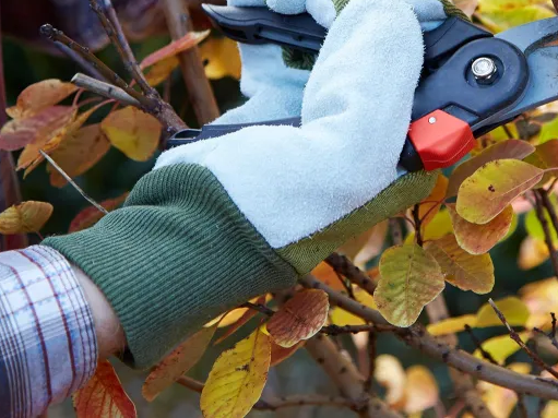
- Need depth of the green knit glove cuff at (175, 258) from the camera. Tell me briefly.
- 62.0 cm, roughly.
- What's the as-the-crow-flies distance from the green knit glove cuff at (175, 258) to the red safety latch at (440, 139)? Tell me briefly.
- Roughly 11.8 cm.
- Depth to the pruning shears at (451, 76), please. Tell me briefly.
- 65.9 cm from the camera.
- Distance of the red safety latch at (440, 139) from the lens? Tell me briefly.
- It's 63.4 cm away.
- From the viewpoint of this shot, is the gardening glove at (271, 169) under 90 cm away?
- yes
- How far are pixel (493, 82) and the gardening glove at (271, 169) from each other? Tell me briefly.
- Approximately 10.2 cm.
- I'd like the distance from the camera to pixel (25, 269). Tell me briefly.
- Roughly 62.4 cm from the viewpoint.
- Does pixel (262, 274) fall at a range of less than 40 cm from the camera?
- no
